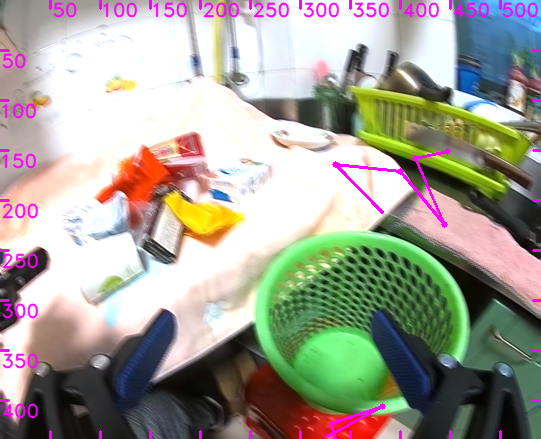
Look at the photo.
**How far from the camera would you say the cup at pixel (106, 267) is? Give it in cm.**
It's roughly 21.8 cm from the lens.

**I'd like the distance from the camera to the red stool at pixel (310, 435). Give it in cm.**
It's about 29.2 cm away.

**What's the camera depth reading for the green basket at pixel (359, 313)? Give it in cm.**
Somewhere near 41.9 cm.

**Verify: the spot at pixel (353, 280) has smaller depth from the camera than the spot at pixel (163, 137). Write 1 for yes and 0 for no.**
1

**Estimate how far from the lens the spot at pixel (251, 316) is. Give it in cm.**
Roughly 32.1 cm from the viewpoint.

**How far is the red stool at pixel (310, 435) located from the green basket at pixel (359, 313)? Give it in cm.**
That's roughly 25.4 cm.

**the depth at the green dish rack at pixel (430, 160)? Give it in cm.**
It's roughly 42.4 cm from the lens.

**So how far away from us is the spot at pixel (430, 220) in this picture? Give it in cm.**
The depth is 31.7 cm.

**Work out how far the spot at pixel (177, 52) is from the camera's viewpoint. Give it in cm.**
About 56.3 cm from the camera.

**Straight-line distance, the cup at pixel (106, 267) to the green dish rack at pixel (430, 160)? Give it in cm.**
Just about 58.9 cm.

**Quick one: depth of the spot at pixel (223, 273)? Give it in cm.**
That's 27.9 cm.

